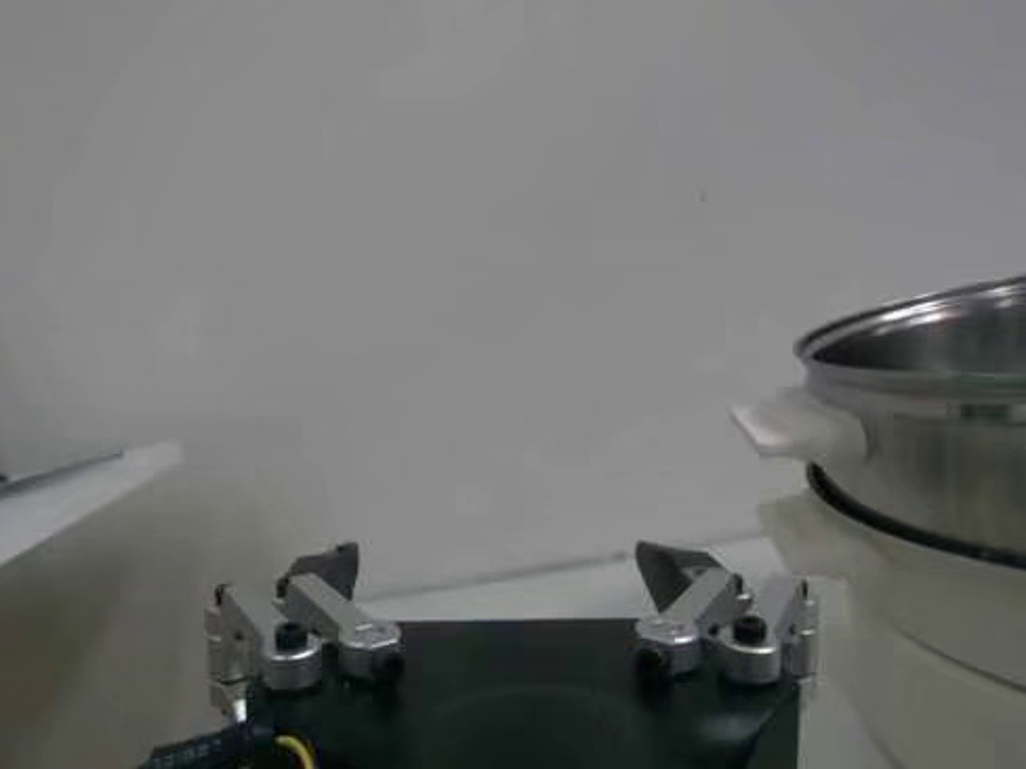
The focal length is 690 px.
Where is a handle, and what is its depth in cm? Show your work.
Location: (795, 427)
Edge pixels: (739, 425), (860, 425)
Size in the image = 860 − 739 = 121 px
Real size ≈ 5.7 cm
Depth = focal length × real size ÷ size in the image = 690 × 5.7 ÷ 121 = 32.5 cm
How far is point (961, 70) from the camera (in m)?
0.579
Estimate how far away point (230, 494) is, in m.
0.720
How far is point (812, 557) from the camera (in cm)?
33.6
